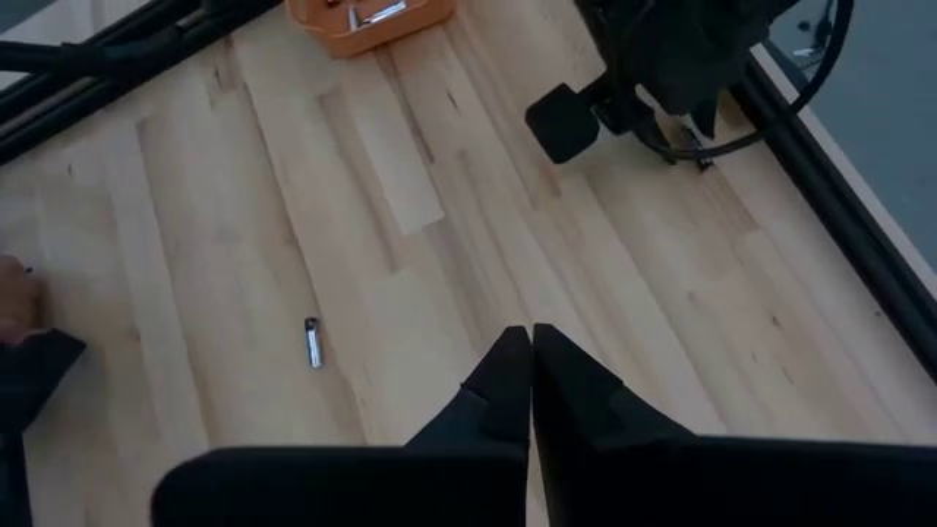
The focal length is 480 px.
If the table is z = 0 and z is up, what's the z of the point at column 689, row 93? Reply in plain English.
Its height is 10.9 cm.

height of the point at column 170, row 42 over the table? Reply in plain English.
Its height is 2.0 cm.

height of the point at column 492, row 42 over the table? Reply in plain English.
It's 0.0 cm up.

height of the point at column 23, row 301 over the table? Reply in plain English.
It's 2.1 cm up.

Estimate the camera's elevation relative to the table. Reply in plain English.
It's 38.0 cm up.

